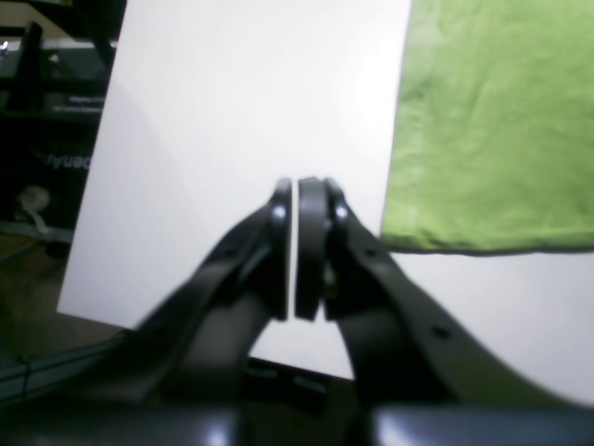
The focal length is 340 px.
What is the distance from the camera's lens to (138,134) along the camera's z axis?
0.295 m

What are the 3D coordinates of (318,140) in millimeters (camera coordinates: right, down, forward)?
(16, -60, 246)

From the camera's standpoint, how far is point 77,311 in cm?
27.8

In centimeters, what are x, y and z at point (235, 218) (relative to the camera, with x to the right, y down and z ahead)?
(-4.6, -0.3, 25.3)

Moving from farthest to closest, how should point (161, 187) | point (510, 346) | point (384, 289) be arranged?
point (161, 187)
point (510, 346)
point (384, 289)

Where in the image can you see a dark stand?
[30,124]

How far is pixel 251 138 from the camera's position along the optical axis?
0.262m

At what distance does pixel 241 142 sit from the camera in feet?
0.864

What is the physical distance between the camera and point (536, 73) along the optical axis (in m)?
0.211

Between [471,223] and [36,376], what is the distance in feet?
2.387

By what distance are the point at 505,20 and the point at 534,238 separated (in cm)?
14.9

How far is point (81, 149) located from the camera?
883 millimetres

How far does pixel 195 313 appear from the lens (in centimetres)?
6.6

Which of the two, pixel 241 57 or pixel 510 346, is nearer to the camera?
pixel 510 346

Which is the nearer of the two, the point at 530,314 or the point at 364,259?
the point at 364,259

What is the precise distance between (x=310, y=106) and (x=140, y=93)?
0.162 meters

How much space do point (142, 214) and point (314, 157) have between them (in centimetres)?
14.9

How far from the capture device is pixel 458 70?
0.740 feet
